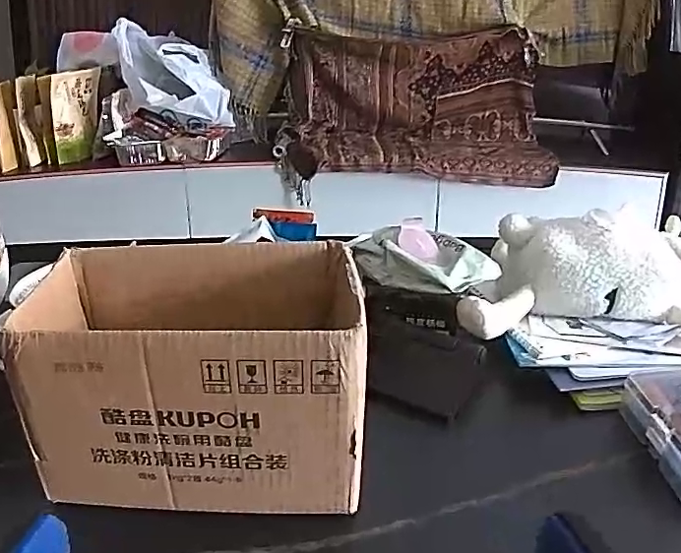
### What's the distance from my viewpoint to the open cardboard box at (199, 410)? Answer in a sentence.
The open cardboard box at (199, 410) sits about 36.2 cm away.

### Can you tell how far the white plush toy at (600, 275) is from the camera? Tell me briefly.
Around 58.0 cm.

### What is the depth value of the dark wallet-like case at (424, 365)? Answer in a sentence.
The depth is 54.5 cm.

